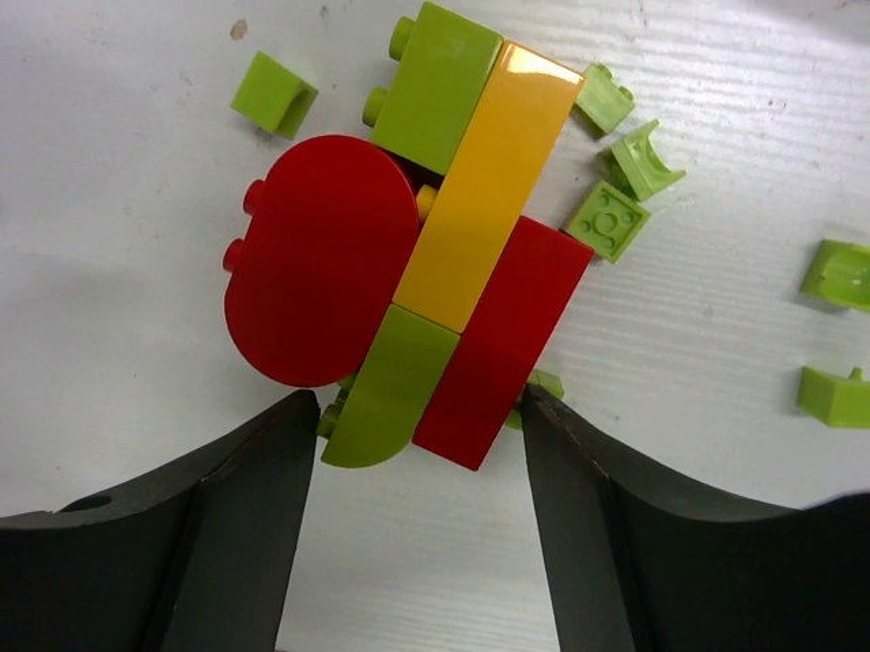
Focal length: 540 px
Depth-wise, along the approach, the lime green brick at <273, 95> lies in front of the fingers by 0.05 m.
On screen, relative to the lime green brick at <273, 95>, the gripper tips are lower.
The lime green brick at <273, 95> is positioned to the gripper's left.
